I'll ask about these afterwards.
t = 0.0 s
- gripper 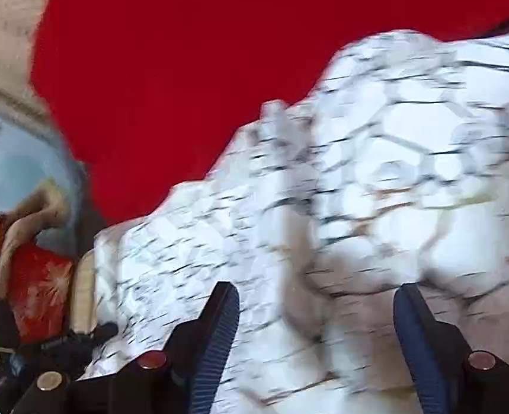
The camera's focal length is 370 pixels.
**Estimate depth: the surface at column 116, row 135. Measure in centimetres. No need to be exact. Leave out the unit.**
64

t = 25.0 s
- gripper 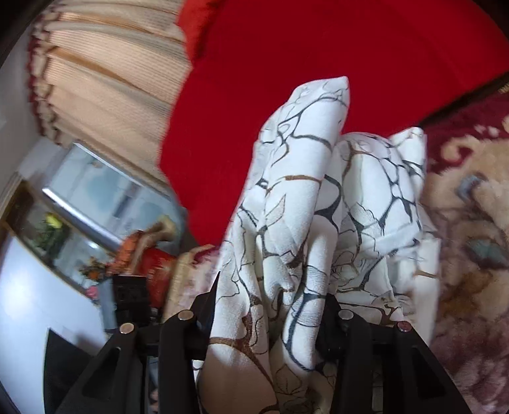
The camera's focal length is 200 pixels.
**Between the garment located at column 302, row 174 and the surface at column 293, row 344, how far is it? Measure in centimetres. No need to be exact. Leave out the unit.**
8

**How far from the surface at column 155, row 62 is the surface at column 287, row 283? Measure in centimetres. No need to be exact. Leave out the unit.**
103

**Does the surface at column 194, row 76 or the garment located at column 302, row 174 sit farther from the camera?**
surface at column 194, row 76

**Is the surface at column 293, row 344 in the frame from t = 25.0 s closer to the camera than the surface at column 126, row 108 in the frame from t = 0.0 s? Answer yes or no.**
yes

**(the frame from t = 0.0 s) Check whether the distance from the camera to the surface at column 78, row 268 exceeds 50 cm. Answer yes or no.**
yes

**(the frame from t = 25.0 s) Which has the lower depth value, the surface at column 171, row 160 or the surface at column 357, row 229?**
surface at column 357, row 229

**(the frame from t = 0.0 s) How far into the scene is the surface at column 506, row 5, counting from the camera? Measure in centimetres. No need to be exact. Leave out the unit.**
19

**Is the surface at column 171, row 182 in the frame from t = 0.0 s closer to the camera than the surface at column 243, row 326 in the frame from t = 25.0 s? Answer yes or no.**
no

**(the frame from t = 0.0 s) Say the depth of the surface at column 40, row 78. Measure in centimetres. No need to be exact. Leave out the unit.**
77

